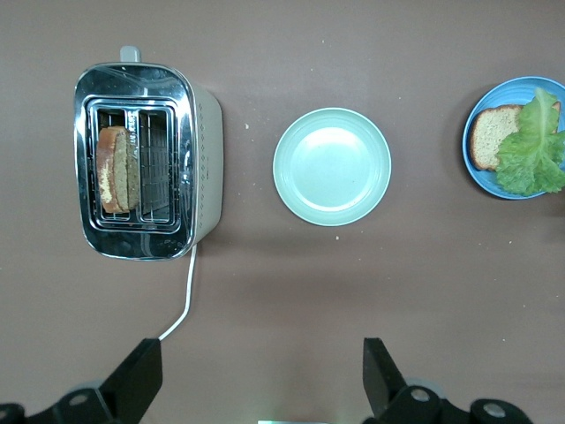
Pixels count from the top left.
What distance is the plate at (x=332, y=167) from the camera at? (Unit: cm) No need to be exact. 59 cm
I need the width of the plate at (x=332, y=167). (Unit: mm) 198 mm
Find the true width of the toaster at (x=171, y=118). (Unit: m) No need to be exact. 0.21 m
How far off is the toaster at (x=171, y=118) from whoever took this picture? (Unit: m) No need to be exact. 0.42 m
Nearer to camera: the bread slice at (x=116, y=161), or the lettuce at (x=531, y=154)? the bread slice
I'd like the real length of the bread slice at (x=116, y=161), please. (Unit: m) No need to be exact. 0.10 m
